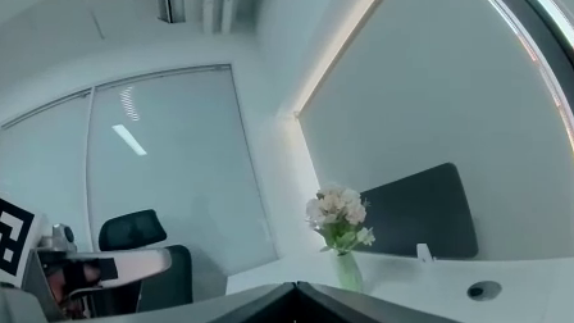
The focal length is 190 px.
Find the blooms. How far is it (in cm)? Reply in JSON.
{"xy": [337, 209], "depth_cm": 36.6}
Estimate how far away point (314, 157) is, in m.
1.312
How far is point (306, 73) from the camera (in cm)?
102.3
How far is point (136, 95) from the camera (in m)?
1.087
